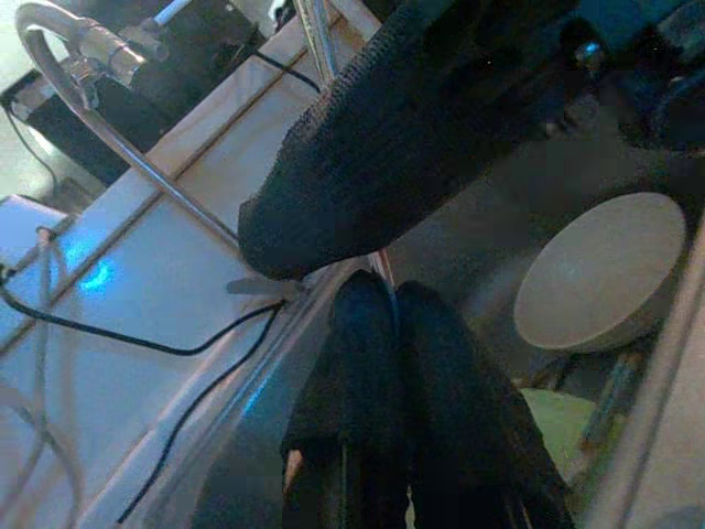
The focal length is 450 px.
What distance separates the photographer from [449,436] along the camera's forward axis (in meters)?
0.061

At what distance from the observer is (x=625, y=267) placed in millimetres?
370

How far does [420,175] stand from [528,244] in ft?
1.554

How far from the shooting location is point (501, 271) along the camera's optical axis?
52.0 centimetres

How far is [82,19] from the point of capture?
0.278m

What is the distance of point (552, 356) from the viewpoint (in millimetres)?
406

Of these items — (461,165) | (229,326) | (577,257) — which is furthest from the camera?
(229,326)

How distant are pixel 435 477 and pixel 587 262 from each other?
1.323ft

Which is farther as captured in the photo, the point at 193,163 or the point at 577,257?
the point at 193,163

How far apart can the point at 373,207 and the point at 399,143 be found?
0.011 m

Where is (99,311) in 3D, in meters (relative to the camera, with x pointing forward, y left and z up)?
(0.454, 0.260, -0.050)

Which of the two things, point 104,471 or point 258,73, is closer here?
point 104,471

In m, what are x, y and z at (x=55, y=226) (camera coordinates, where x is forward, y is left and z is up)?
(0.437, 0.294, 0.036)

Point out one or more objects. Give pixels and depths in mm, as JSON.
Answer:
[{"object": "white bowl", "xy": [606, 270], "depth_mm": 384}]

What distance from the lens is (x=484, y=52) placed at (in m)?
0.062

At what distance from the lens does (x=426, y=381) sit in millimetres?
68

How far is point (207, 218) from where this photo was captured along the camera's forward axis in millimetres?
480
